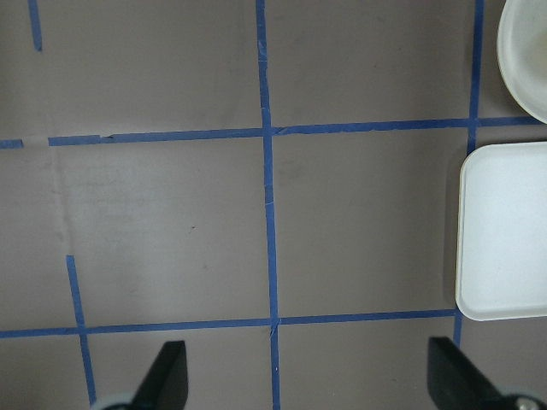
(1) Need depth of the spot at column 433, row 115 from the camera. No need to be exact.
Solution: 46 centimetres
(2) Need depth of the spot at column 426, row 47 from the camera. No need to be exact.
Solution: 44 centimetres
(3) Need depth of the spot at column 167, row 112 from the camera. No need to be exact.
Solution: 45 centimetres
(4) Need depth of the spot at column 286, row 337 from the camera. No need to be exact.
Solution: 52 centimetres
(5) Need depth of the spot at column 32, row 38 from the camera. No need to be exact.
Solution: 43 centimetres
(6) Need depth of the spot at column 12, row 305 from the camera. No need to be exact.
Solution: 50 centimetres
